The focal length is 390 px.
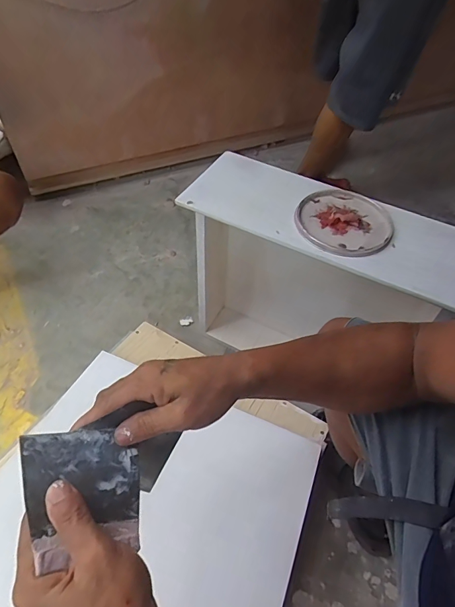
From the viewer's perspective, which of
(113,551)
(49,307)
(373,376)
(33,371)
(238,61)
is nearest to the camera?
(113,551)

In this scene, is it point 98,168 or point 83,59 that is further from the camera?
point 98,168

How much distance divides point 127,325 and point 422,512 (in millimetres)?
790

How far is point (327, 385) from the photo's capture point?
40.2 cm

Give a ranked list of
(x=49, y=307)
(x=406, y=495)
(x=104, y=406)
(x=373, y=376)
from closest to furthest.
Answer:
(x=104, y=406) < (x=373, y=376) < (x=406, y=495) < (x=49, y=307)

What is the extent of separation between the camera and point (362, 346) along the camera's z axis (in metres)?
0.400

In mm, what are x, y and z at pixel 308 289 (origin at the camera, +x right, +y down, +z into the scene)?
(186, -33, 895)

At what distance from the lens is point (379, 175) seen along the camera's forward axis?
158.9 cm

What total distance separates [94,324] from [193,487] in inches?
21.54

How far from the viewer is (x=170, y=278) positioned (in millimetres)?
1167

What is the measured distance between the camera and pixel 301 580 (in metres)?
0.714

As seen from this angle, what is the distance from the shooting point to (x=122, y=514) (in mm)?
320

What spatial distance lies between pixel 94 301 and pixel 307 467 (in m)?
0.699

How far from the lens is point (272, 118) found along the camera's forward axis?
1467 millimetres

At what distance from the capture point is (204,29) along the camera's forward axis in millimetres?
1035

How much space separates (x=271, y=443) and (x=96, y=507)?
0.432m

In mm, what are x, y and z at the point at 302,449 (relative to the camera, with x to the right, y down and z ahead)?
(135, 263, 701)

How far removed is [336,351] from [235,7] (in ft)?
3.456

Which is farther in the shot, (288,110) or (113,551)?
(288,110)

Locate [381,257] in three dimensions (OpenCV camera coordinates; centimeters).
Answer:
(23.1, -6.9, 58.4)

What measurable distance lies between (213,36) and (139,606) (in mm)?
1233

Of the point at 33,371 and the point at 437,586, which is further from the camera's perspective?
the point at 33,371

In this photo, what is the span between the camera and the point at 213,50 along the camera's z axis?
111.2 cm
